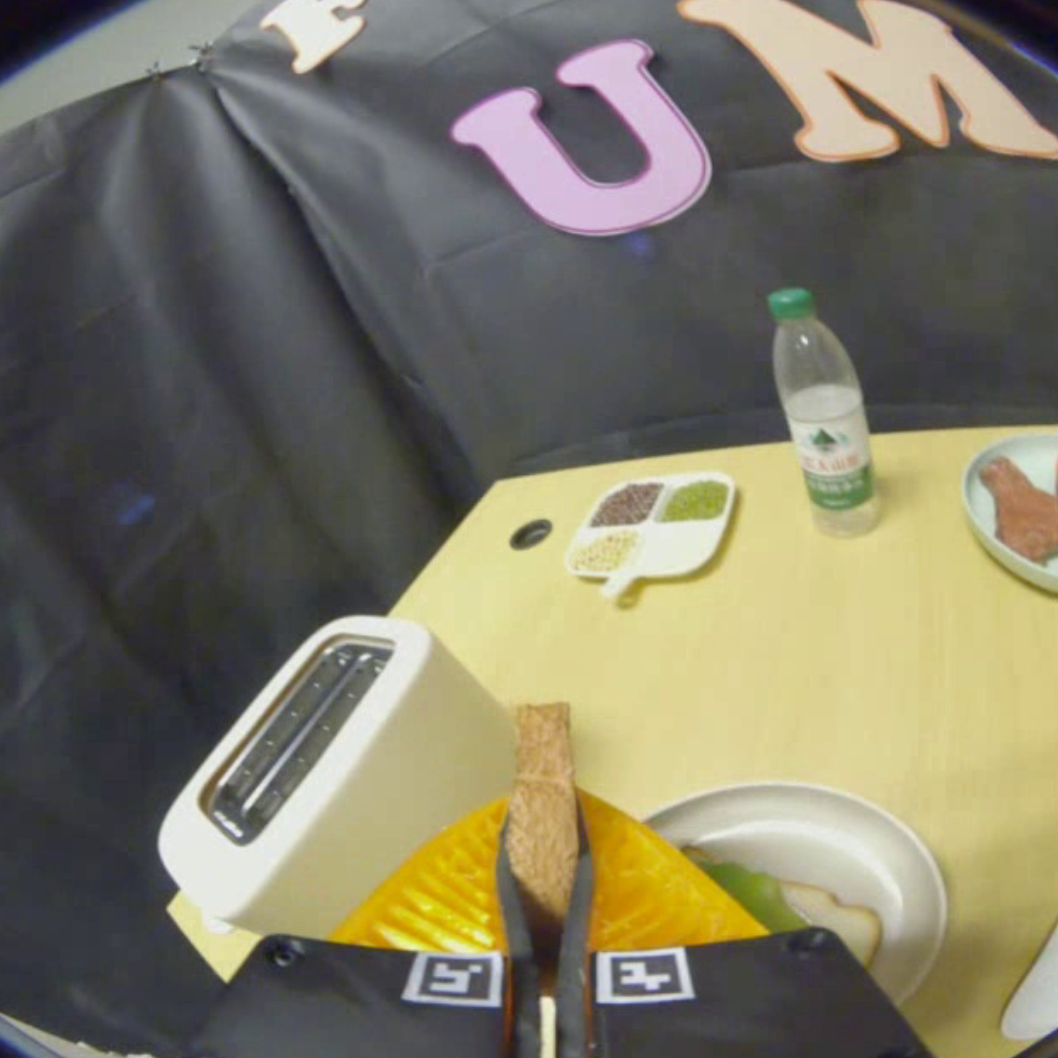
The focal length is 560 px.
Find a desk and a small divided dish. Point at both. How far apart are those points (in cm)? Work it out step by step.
Desk: pixel (908, 684), depth ≈ 30.4 cm
Small divided dish: pixel (649, 532), depth ≈ 52.7 cm
Offset in the image plane ≈ 19.1 cm
Depth offset = 52.7 - 30.4 = 22.3 cm
Total distance = √(offset in the image plane² + depth offset²) = √(19.1² + 22.3²) = 29.4 cm
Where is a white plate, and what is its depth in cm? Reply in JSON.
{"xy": [828, 830], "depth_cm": 24.1}
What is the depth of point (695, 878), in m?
0.094
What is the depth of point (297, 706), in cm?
28.3
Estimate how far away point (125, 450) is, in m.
0.568
